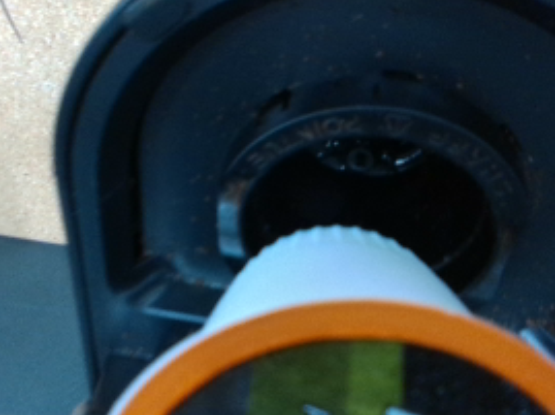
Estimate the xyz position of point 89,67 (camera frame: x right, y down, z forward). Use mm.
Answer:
(-30, -23, 102)

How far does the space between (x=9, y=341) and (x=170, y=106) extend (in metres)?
0.419

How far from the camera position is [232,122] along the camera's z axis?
0.382 ft

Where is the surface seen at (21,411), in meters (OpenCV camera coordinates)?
(-0.174, 0.139, 0.433)

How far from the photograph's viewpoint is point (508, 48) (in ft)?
0.324

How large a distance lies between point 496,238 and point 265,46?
0.183ft

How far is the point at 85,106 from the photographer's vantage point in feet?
0.350

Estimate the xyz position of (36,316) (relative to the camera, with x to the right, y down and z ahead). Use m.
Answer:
(-0.186, 0.084, 0.491)

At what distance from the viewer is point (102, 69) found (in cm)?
10.2

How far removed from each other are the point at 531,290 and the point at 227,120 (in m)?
0.073

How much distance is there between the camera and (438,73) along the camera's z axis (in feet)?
0.341

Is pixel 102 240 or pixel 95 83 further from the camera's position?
pixel 102 240

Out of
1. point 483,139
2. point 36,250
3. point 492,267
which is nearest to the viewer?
point 483,139

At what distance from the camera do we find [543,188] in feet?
0.380

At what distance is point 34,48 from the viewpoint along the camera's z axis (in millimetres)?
423

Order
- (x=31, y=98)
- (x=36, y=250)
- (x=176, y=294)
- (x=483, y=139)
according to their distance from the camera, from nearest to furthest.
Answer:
1. (x=483, y=139)
2. (x=176, y=294)
3. (x=31, y=98)
4. (x=36, y=250)

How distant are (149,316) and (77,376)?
34.4cm

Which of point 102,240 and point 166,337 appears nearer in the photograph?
point 102,240

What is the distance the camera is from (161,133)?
12.0 centimetres

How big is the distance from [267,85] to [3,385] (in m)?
0.413

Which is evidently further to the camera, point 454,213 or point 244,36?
point 454,213

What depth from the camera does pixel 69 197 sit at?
0.121m

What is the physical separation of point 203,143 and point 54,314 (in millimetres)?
417
